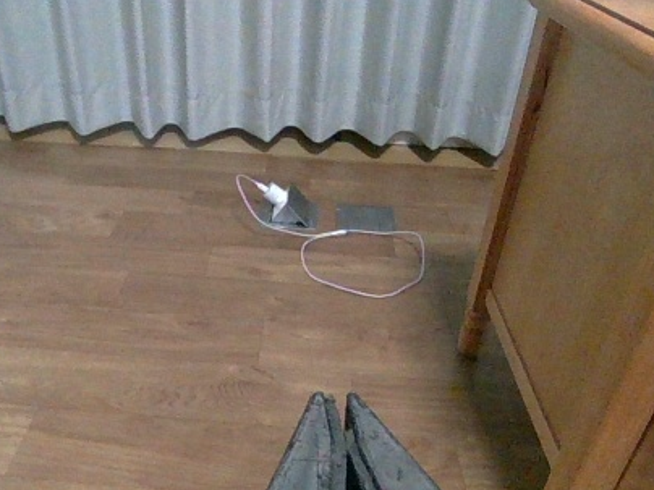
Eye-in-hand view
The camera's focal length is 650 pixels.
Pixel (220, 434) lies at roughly 83 cm from the camera.
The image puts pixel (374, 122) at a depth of 172 cm.
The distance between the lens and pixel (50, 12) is 150 cm.
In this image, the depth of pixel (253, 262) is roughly 120 cm.
